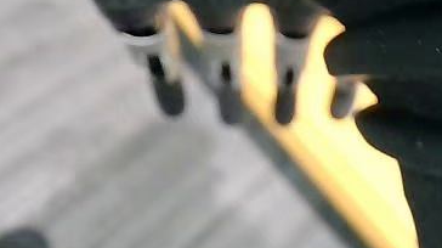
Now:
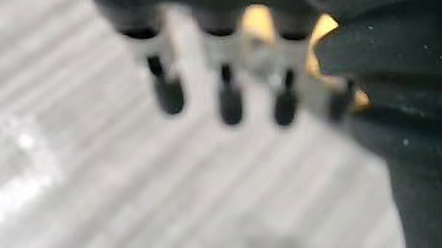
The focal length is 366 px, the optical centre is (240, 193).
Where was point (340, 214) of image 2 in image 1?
[153, 153]
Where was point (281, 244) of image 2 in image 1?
[82, 172]
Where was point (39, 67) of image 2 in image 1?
out of view
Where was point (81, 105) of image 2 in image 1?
out of view
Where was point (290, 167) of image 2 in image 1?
[113, 93]
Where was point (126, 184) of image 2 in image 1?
out of view
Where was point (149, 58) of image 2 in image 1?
on the gripper
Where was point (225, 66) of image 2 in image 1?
on the gripper
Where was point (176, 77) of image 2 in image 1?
on the gripper
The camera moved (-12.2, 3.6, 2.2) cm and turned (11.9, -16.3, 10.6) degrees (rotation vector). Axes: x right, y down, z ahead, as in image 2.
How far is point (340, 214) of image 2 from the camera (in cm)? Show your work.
Match in image 1: (153, 153)
Lens distortion: small
Without the rotation = (153, 153) rotated by (-11.9, 16.3, -10.6) degrees = (260, 236)
Parallax in x = 260 - 340 = -80 px
Pixels from centre = 260 - 240 = 20 px
Depth = (focal length * move right - pixels from centre * move ahead) / parallax = (366 * (-12.2) - 20 * 2.2) / (-80) = (-4465.2 - 44) / (-80) = -4509.2 / (-80) = 56.4 cm
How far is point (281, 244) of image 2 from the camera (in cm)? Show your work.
Match in image 1: (82, 172)
Lens distortion: small
Without the rotation = (82, 172) rotated by (-11.9, 16.3, -10.6) degrees = (199, 266)
Parallax in x = 199 - 281 = -82 px
Pixels from centre = 199 - 240 = -41 px
Depth = (focal length * move right - pixels from centre * move ahead) / parallax = (366 * (-12.2) - (-41) * 2.2) / (-82) = (-4465.2 - (-90.2)) / (-82) = -4375 / (-82) = 53.4 cm
